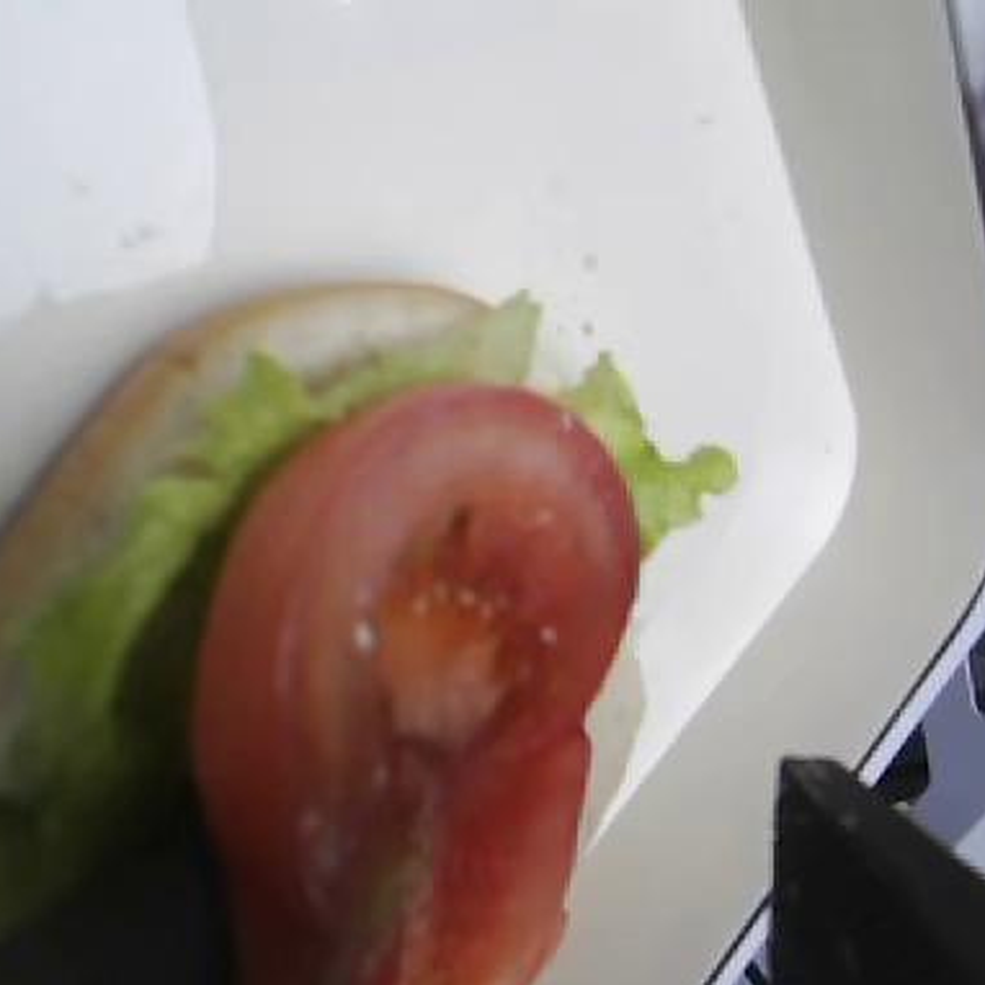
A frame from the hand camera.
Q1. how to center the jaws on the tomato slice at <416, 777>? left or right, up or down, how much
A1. left by 0.4 in; up by 0.5 in

